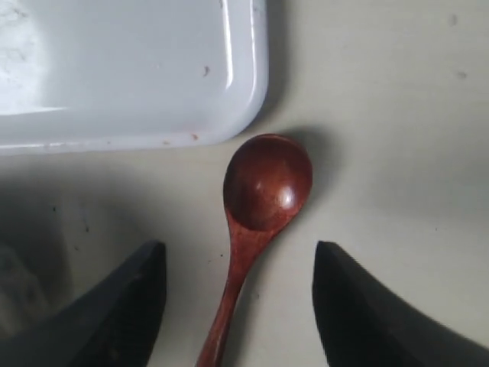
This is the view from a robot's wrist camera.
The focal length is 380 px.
How far vertically does the tray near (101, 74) sit from the gripper's forward line, in the gripper's own frame? up: 5.1 cm
What is the forward (approach-axis) distance from the jaw tips to the spoon? ~4.9 cm
how much do we shift the wrist sideways to center the fingers on the spoon right: 1.2 cm
how far ahead along the gripper direction is the tray ~7.8 cm
